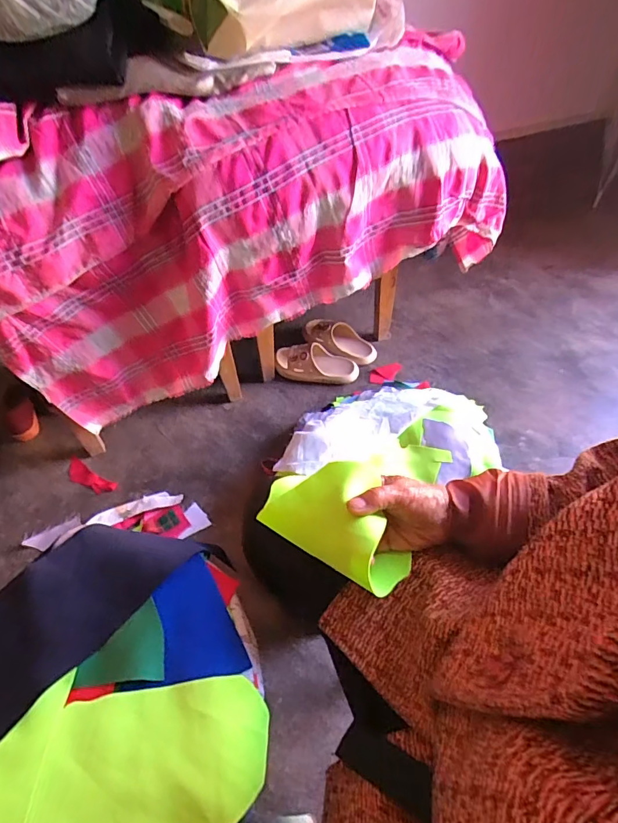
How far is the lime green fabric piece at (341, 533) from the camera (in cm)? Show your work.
Opposite edges: (272, 483), (410, 569)
Real size ≈ 15.5 cm
Size in the image = √((410 - 272)² + (569 - 483)²) = 163 px
Focal length ≈ 450 px
Distance from the camera = focal length · real size / size in the image = 450 · 15.5 / 163 = 42.8 cm
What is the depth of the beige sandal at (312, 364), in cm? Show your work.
Opposite edges: (274, 360), (359, 368)
Real size ≈ 22.0 cm
Size in the image = √((359 - 274)² + (368 - 360)²) = 85 px
Distance from the camera = focal length · real size / size in the image = 450 · 22.0 / 85 = 116.5 cm
